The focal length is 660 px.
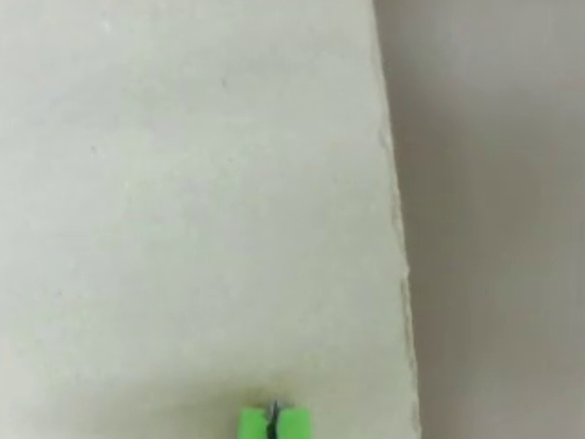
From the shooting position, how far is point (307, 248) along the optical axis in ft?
0.402

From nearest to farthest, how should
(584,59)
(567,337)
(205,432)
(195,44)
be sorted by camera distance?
1. (195,44)
2. (205,432)
3. (584,59)
4. (567,337)

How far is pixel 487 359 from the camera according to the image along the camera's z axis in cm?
22.1

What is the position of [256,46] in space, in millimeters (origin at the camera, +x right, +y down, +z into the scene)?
(-6, -30, 111)

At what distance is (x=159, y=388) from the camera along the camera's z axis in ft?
0.431

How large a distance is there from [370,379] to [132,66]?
78 mm

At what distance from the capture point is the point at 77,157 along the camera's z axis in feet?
0.381

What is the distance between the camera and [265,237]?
0.122 meters

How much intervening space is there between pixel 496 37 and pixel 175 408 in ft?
0.471

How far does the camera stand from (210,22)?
0.360 ft

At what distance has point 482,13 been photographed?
0.189 meters

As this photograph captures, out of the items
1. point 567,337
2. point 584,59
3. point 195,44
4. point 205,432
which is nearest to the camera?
point 195,44

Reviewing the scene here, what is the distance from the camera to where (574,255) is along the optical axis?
206 mm

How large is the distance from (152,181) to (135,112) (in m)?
0.013

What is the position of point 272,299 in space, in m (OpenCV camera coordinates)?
(-0.004, 0.016, 0.126)

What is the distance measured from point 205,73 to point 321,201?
0.103ft

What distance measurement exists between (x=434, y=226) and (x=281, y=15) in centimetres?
11.9

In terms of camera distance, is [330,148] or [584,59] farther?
[584,59]

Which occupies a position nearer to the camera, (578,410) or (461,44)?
(461,44)

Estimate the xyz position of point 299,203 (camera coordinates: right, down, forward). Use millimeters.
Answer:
(1, -3, 120)

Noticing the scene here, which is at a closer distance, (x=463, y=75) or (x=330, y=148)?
(x=330, y=148)

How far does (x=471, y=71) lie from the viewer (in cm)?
19.5

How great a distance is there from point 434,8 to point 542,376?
5.21 inches
